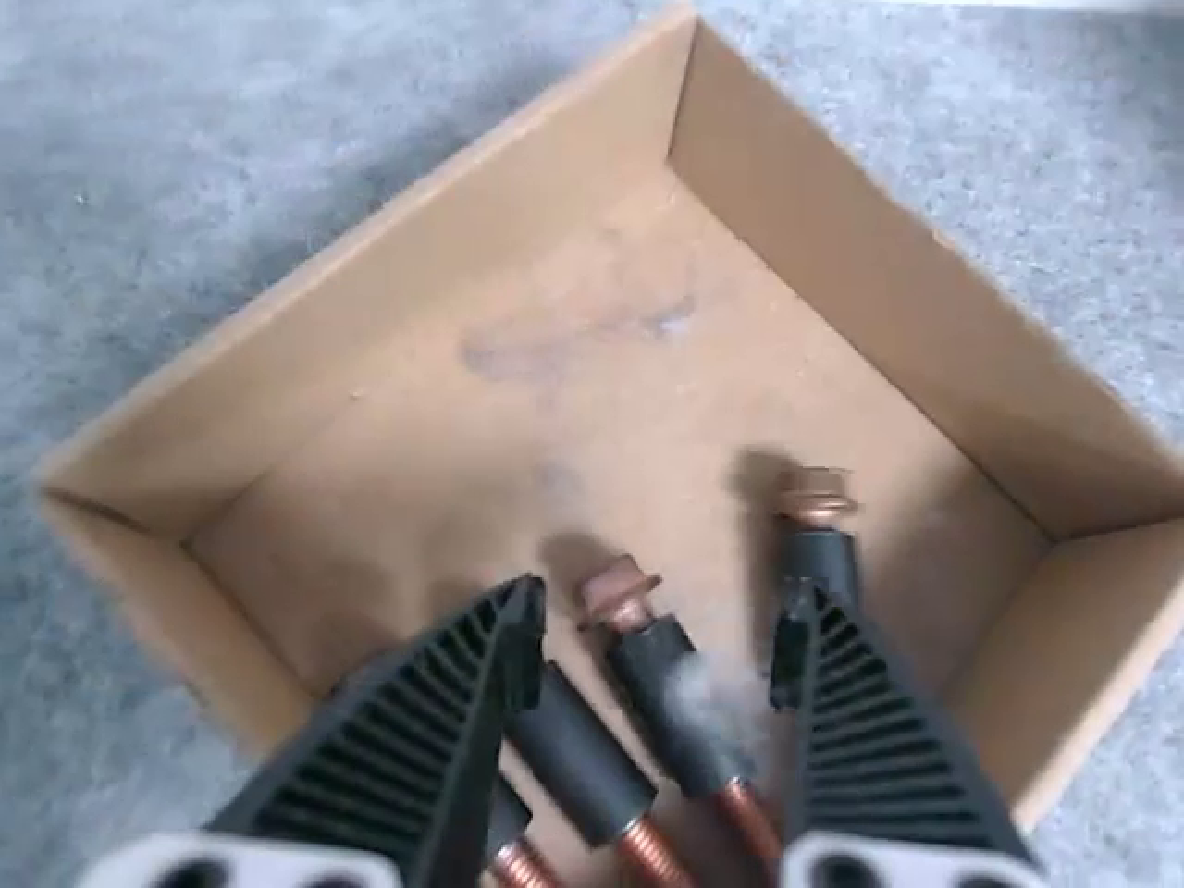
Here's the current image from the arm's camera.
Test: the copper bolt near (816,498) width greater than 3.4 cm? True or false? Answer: False.
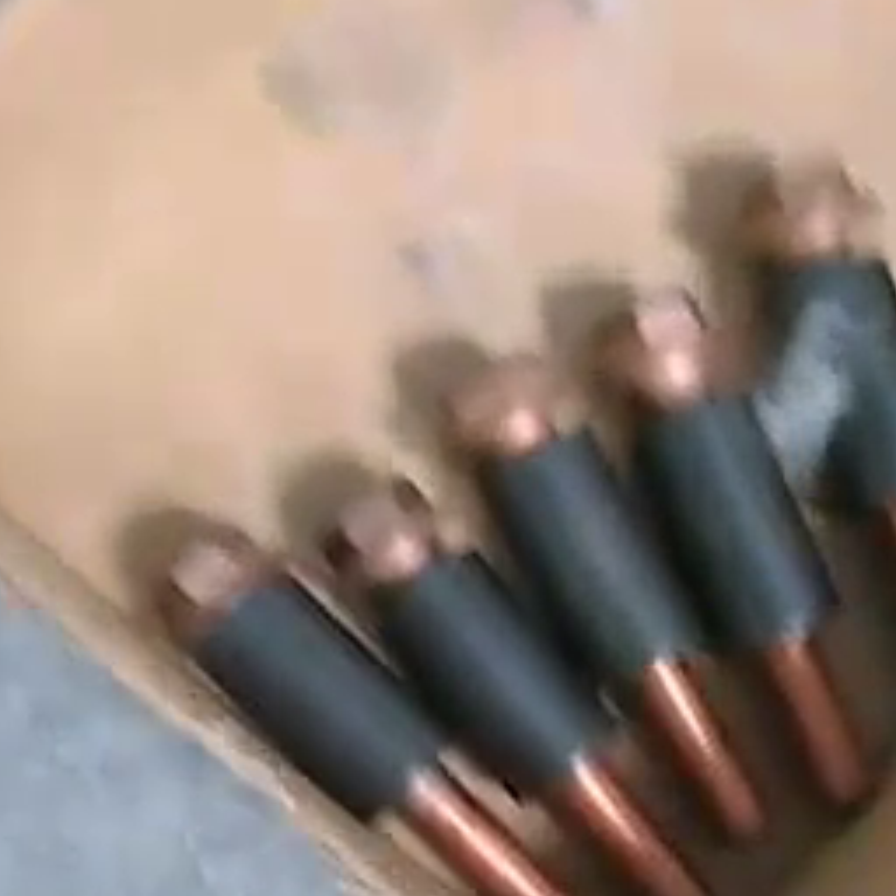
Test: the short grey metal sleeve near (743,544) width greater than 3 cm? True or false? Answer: False.
